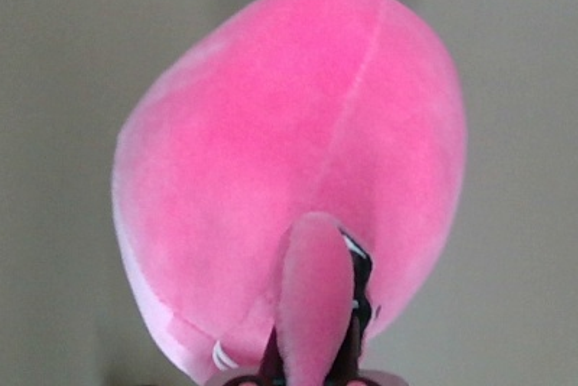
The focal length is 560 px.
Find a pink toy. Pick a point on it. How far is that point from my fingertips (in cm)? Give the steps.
Where the fingertips would meet: at (316, 372), depth ~ 16.4 cm
Pink toy: at (309, 125), depth ~ 18.9 cm
Forward = object depth - fingertip depth = 18.9 - 16.4 = 2.5 cm
Right of the fingertips ~ -0.4 cm
Down from the fingertips ~ -7.4 cm
Distance = sqrt(forward**2 + right**2 + down**2) = sqrt(2.5**2 + (-0.4)**2 + (-7.4)**2) = 7.8 cm
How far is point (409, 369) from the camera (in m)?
0.53
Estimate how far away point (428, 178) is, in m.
0.20
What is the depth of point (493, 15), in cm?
41.6
